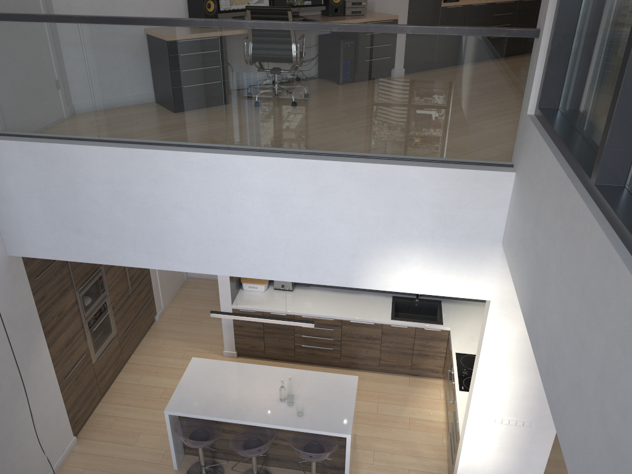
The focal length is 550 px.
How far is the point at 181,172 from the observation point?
4085 mm

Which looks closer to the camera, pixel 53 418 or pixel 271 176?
pixel 271 176

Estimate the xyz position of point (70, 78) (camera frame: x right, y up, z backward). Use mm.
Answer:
(-1782, 1155, -3976)

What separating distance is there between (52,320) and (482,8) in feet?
22.0

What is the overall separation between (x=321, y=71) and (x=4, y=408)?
401 cm

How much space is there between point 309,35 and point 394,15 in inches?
141

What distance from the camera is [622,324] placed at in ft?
6.10

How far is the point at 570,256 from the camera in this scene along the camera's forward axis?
2444mm

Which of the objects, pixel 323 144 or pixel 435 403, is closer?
pixel 323 144

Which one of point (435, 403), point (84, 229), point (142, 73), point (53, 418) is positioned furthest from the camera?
point (435, 403)

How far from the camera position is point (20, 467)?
513cm

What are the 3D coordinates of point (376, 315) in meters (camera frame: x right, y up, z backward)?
(0.75, -0.96, -6.76)

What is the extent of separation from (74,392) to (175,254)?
2622 millimetres

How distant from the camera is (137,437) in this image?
6.14 meters

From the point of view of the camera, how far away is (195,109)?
12.9 ft

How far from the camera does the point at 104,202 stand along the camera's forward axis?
14.2ft

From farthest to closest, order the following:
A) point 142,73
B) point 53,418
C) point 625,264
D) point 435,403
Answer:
1. point 435,403
2. point 53,418
3. point 142,73
4. point 625,264

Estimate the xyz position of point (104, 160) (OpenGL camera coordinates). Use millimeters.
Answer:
(-1598, 581, -4137)

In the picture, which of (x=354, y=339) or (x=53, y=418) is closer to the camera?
(x=53, y=418)

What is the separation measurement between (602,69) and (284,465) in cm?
478

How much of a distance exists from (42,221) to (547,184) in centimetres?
382

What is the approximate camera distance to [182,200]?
4.20 meters

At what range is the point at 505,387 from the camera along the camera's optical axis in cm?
457
